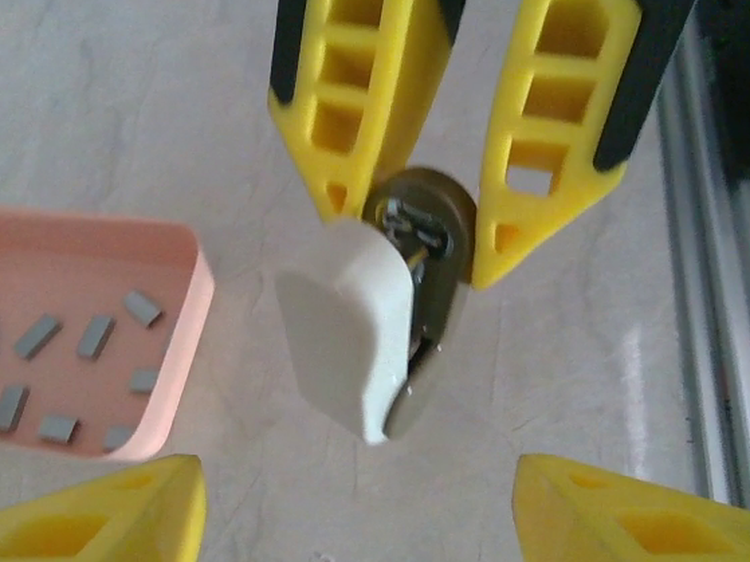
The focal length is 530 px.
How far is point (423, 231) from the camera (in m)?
0.110
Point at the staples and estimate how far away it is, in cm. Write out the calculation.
Location: (38, 337)
Endpoints: (19, 355), (55, 319)
Size in pixels = sqrt((55 - 19)^2 + (355 - 319)^2) = 51 px
True size: about 2.8 cm
Depth = focal length * true size / size in pixels = 530 * 2.8 / 51 = 29.1 cm
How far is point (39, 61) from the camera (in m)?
0.447
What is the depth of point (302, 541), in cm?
25.2
